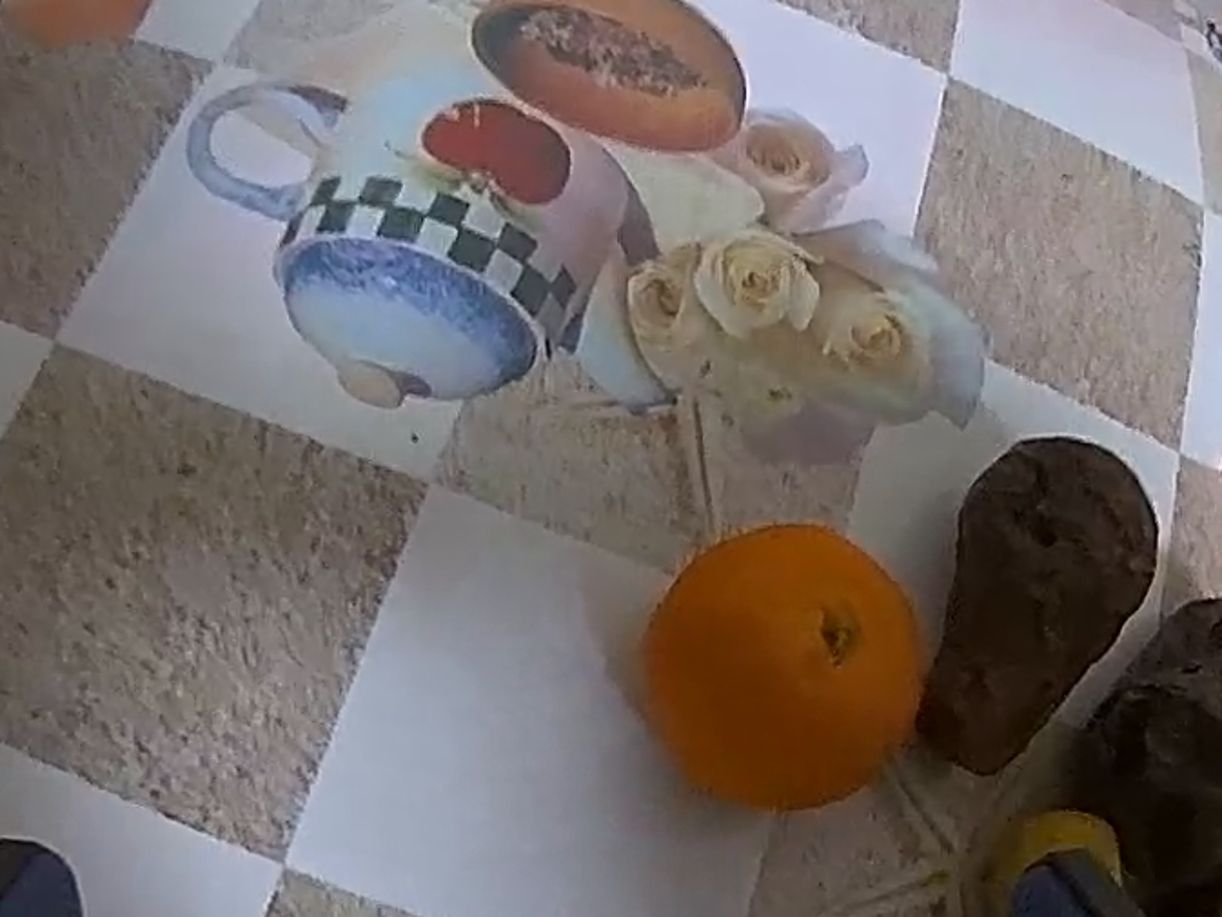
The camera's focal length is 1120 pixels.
- What's the minimum gripper opening that fits around the loose orange @ (783,663)? Use a full sentence. Write 'missing' for anything that's not in the picture.
- The loose orange @ (783,663) measures 39 mm across.
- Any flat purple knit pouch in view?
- No
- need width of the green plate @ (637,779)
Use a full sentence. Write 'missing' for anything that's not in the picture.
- missing
